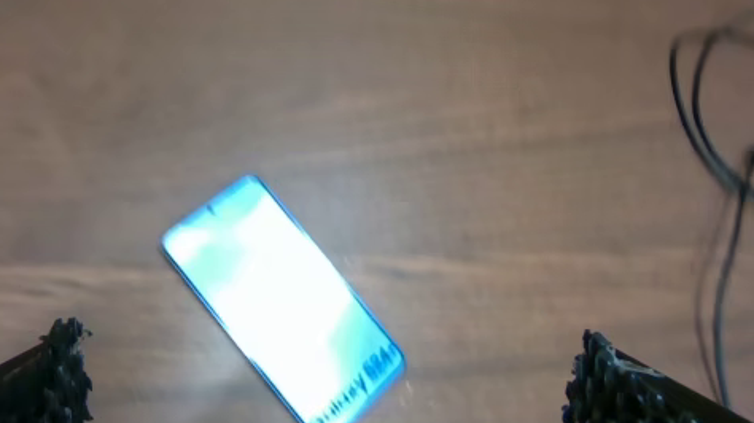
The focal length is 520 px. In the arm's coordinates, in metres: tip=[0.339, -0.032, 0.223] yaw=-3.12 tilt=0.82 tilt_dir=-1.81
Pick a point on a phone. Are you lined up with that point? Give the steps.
Phone: pixel (272, 288)
Going straight down, the gripper lands at: (227, 360)
Gap right in the image ~ 0.024 m
Gap up in the image ~ 0.042 m
Image right, in the arm's axes = (cos(yaw), sin(yaw)) = (cos(-3.12), sin(-3.12)) = (-1.000, -0.022)
Image up, in the arm's axes = (-sin(yaw), cos(yaw)) = (0.022, -1.000)
Move = gap right * image right + gap up * image up = 0.024 * (-1.000, -0.022) + 0.042 * (0.022, -1.000) = (-0.023, -0.043) m
Goal = tip + move = (0.339, -0.032) + (-0.023, -0.043) = (0.316, -0.075) m
Distance to move = sqrt((-0.023)**2 + (-0.043)**2) = 0.049 m
Lined up (within 0.02 m)? 0.049 >= 0.02, so no
